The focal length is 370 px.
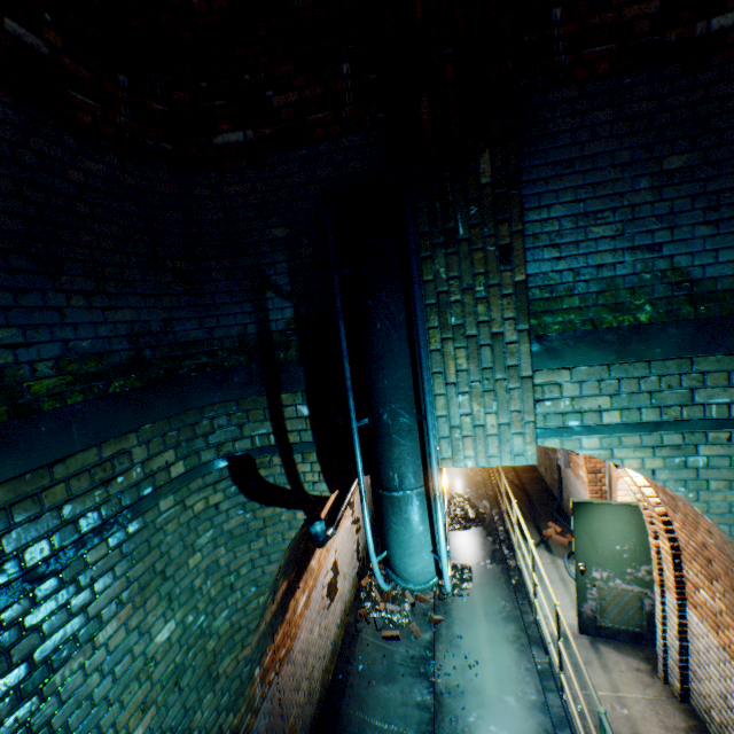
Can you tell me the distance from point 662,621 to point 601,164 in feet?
17.6

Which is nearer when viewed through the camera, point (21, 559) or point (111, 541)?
point (21, 559)

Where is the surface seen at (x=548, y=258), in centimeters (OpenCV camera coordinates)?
(132, -79, 267)

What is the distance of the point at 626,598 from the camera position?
16.8 ft

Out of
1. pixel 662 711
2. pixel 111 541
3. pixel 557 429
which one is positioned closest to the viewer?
pixel 111 541

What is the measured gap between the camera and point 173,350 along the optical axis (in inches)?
111

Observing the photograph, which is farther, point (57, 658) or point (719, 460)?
point (719, 460)

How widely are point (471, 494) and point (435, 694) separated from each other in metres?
6.51

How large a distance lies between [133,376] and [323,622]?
15.9 feet

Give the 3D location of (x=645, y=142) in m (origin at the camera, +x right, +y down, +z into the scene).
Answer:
(1.86, -1.50, 2.46)

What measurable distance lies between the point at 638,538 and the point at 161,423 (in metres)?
5.97

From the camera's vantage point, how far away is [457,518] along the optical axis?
10.4 metres

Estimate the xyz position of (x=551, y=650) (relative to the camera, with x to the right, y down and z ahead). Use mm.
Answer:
(2637, 4067, 5258)

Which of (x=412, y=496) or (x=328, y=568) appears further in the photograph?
(x=328, y=568)

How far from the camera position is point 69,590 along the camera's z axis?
77.0 inches

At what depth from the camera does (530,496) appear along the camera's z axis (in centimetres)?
945

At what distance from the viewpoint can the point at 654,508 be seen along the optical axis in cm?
419

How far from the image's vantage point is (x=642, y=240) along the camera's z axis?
255 cm

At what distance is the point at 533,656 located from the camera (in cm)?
612

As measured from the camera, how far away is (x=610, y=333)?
2662 millimetres

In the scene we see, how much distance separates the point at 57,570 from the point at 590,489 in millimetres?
7213

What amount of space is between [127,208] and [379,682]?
7.21 meters

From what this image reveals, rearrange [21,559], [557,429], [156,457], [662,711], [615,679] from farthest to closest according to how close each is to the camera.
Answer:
[615,679] > [662,711] > [557,429] > [156,457] > [21,559]
